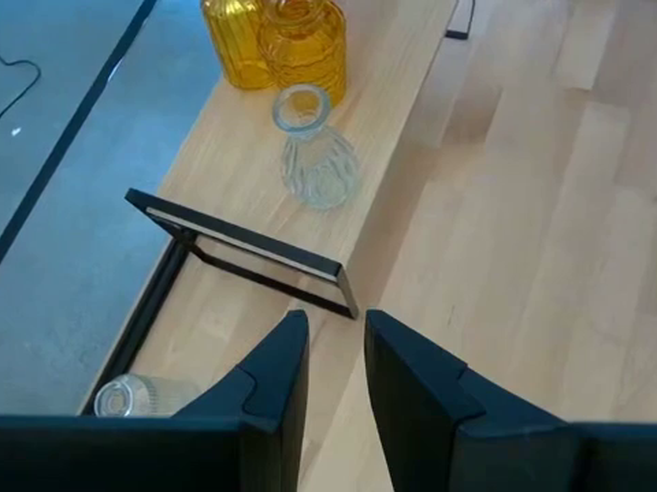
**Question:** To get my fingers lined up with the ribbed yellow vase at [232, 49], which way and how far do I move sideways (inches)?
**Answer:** left 2.5 inches

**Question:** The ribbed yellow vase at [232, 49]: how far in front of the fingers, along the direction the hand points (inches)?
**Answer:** approx. 12.7 inches

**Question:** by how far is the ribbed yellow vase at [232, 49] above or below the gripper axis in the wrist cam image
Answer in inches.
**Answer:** up 3.5 inches

